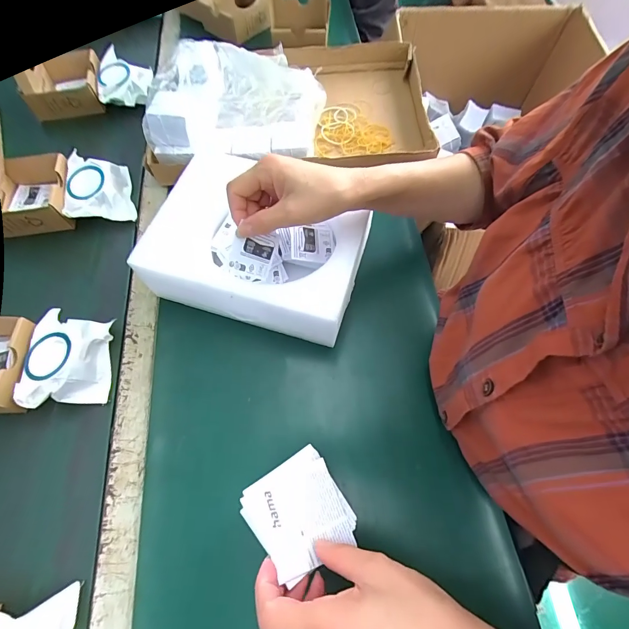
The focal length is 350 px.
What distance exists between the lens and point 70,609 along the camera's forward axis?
1.005ft

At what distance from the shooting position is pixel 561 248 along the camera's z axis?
0.23m

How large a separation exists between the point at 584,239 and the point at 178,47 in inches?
23.77

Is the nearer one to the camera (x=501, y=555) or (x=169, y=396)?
(x=501, y=555)

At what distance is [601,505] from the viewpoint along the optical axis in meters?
0.18

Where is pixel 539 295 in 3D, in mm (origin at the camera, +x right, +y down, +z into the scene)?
(150, -13, 233)

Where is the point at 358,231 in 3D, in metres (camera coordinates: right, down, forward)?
(0.049, -0.093, 0.388)

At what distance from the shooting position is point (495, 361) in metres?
0.26

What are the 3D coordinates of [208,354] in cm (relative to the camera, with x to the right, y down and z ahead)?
(-12.3, 4.6, 40.3)

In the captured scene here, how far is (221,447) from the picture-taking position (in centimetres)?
37.6

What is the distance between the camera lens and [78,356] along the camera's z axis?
37.7cm

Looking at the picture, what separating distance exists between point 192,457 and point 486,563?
0.30 meters

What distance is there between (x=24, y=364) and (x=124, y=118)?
1.490ft

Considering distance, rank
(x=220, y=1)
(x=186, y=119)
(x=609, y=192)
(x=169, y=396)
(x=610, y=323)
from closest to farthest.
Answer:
1. (x=610, y=323)
2. (x=609, y=192)
3. (x=169, y=396)
4. (x=186, y=119)
5. (x=220, y=1)

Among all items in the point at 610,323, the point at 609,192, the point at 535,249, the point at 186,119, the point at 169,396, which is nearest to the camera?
the point at 610,323

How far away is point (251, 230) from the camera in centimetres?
34.1

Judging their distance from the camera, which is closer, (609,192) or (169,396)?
(609,192)

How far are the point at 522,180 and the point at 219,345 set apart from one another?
1.133 feet

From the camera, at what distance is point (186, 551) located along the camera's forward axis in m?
0.34

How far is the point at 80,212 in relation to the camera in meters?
0.47

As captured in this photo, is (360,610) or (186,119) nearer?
(360,610)

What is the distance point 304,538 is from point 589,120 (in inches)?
15.14

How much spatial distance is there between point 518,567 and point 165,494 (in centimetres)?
33.3
